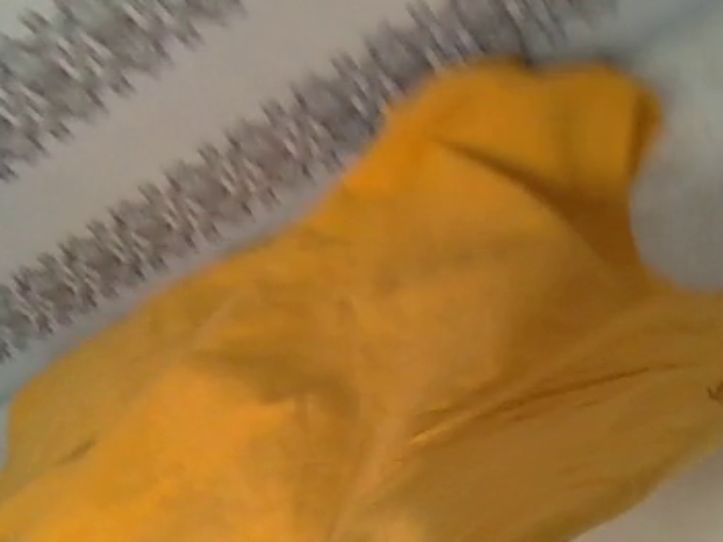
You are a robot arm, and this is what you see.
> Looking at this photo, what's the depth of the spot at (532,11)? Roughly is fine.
around 50 cm
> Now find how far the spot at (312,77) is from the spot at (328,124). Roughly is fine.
around 4 cm
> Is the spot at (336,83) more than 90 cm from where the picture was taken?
no
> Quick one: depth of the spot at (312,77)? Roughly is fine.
around 53 cm
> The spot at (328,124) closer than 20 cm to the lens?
no
